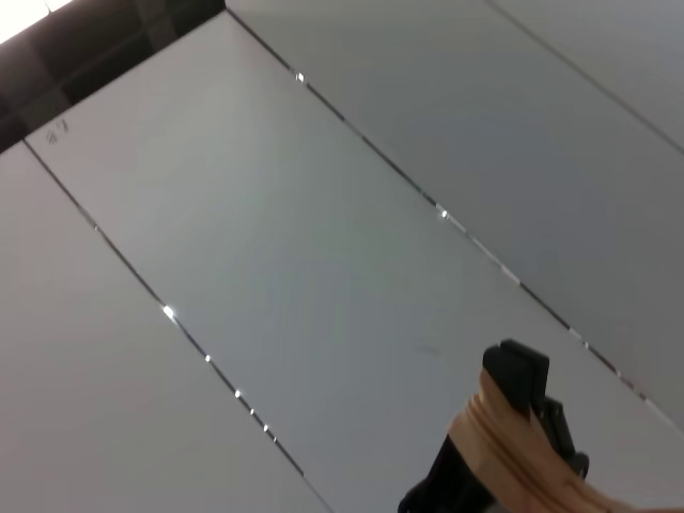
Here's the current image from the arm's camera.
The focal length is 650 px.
Prompt: Camera-to-spot at pixel 25,20 range? (in cm) A rough figure will do. Return JSON.
Response: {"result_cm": 237}

Prompt: The spot at pixel 169,84 — depth? (in cm) A rough figure will do. Return JSON.
Response: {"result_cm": 108}

Prompt: Work out how far the spot at pixel 604,395 is from the camera's viewpoint. (in cm) A rough figure will do. Return JSON.
Response: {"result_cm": 86}

Prompt: Estimate the camera's range to the spot at pixel 255,425. (in cm) A rough figure will do. Return JSON.
Response: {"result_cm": 87}

Prompt: Estimate the distance from the camera to the spot at pixel 384,110. (in cm) A rough figure will do. Return JSON.
Response: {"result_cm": 97}

Prompt: I'm checking: the spot at pixel 534,259 further than 40 centimetres from the camera? Return JSON.
Response: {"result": true}

Prompt: Estimate depth: the spot at pixel 112,131. (in cm) A rough figure will do. Return JSON.
Response: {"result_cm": 105}

Prompt: How far from the spot at pixel 604,395 is the spot at pixel 534,259? (in cm) A rough figure will do. Return JSON.
Response: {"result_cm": 20}

